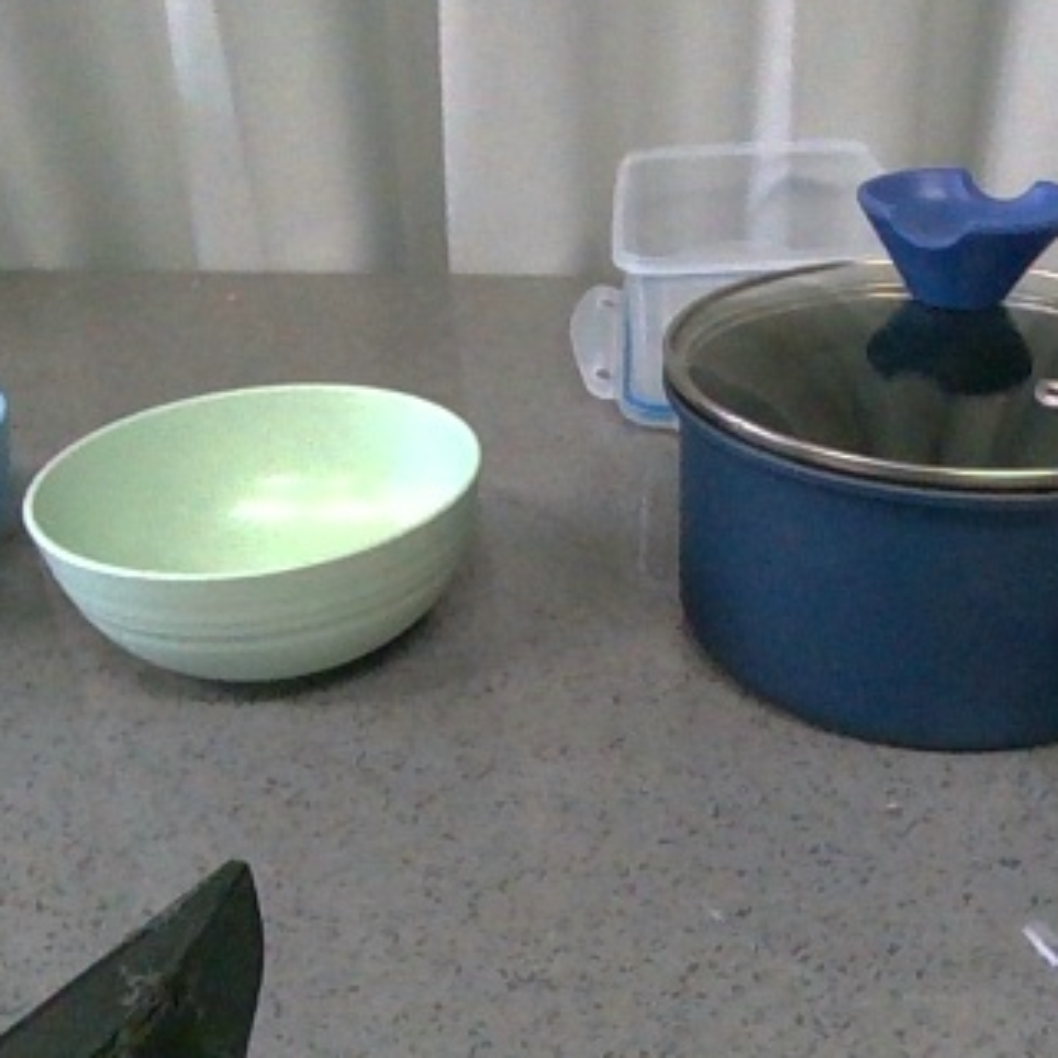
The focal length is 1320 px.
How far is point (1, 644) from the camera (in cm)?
42.0
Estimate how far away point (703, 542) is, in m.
0.388
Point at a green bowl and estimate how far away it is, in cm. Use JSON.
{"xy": [258, 532], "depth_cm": 45.4}
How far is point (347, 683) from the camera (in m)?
0.401
